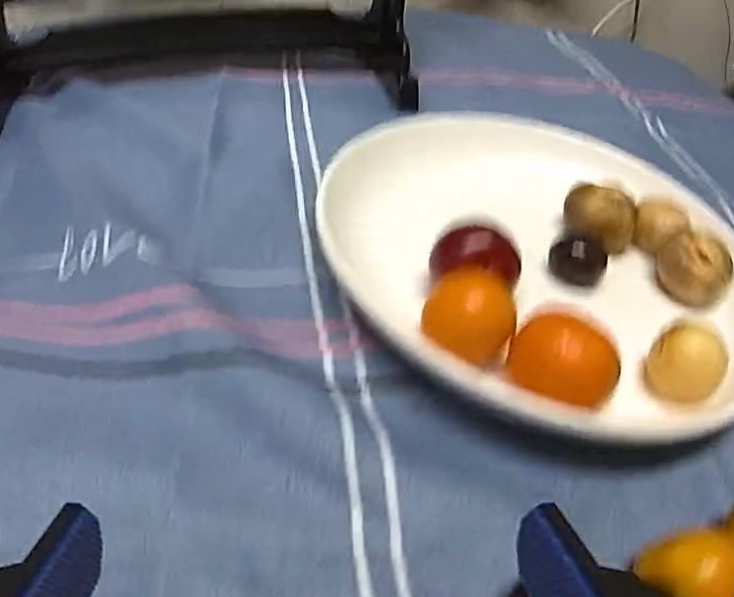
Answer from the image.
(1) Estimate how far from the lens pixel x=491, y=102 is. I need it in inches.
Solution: Roughly 19.1 inches
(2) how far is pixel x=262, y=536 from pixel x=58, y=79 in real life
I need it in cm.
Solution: Roughly 46.4 centimetres
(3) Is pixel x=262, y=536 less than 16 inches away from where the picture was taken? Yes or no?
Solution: Yes
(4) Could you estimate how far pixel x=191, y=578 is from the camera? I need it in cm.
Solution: Roughly 17.8 centimetres
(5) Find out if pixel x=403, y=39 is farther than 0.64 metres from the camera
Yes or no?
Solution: No
